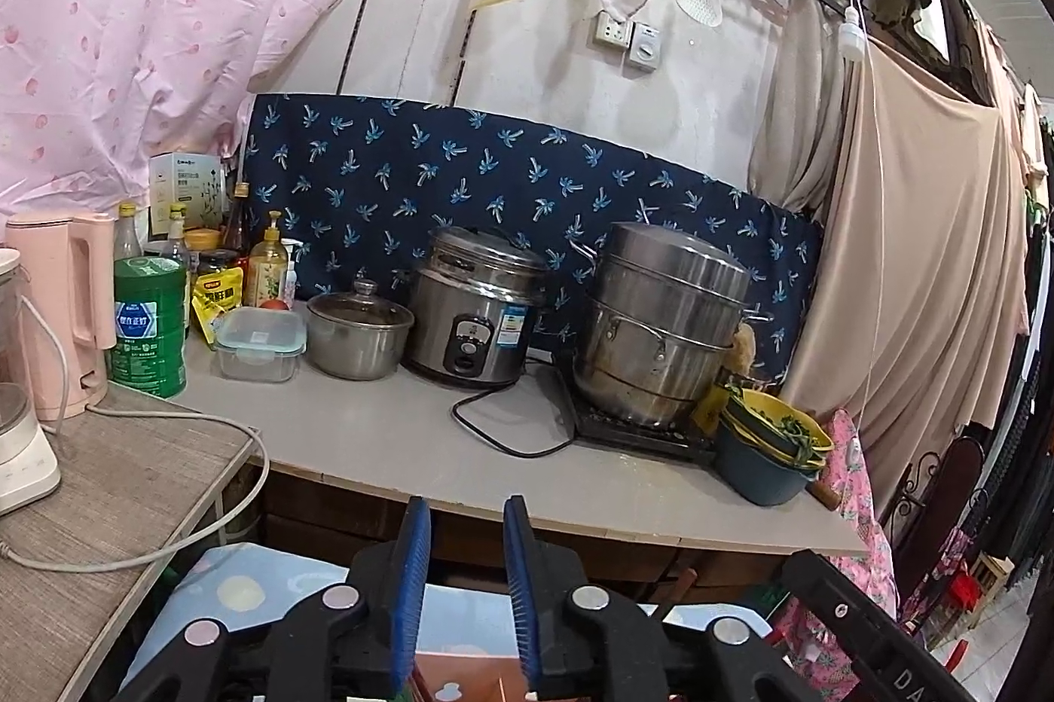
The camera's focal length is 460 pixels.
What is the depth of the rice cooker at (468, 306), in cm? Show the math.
Actual span ≈ 22.9 cm
Edges: (412, 290), (533, 326)
Span in pixels = √((533 − 412)² + (326 − 290)²) = 126 px
Depth = focal length × actual span ÷ span in pixels = 460 × 22.9 ÷ 126 = 83.6 cm
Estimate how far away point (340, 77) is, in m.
0.945
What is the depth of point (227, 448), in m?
0.478
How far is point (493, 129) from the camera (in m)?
0.900
